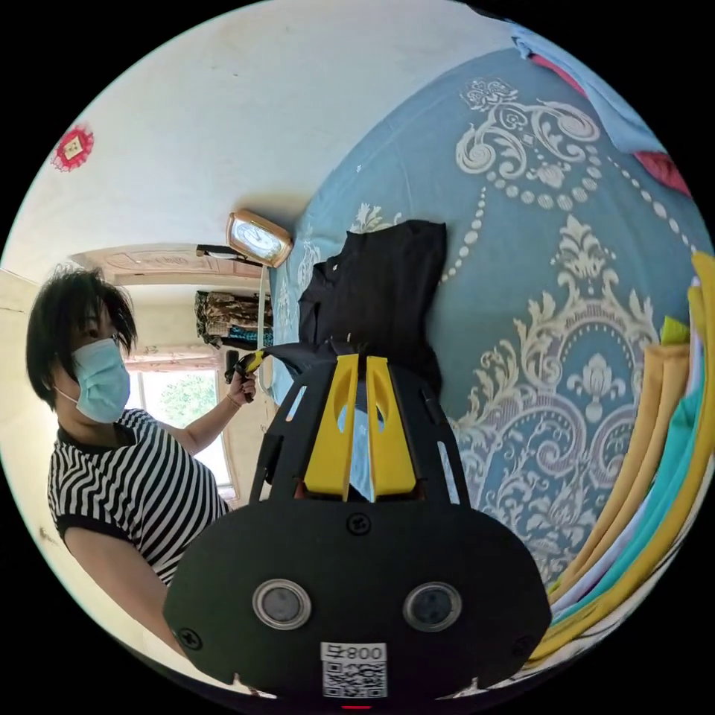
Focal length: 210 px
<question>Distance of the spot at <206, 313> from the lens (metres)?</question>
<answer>Depth: 2.204 metres.</answer>
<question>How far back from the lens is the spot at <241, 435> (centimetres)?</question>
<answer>Around 339.0 centimetres.</answer>
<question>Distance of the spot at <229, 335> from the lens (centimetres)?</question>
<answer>The depth is 256.8 centimetres.</answer>
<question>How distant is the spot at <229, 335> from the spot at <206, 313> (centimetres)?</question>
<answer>It comes to 46.0 centimetres.</answer>
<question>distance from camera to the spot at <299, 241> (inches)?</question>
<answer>Looks like 36.4 inches.</answer>
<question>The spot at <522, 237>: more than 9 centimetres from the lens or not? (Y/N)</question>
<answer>Y</answer>
